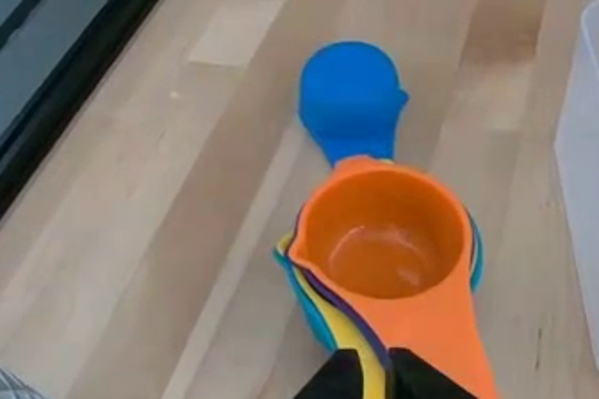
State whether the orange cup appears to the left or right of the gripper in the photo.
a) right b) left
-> a)
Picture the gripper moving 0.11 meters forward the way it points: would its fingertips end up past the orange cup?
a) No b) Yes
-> a)
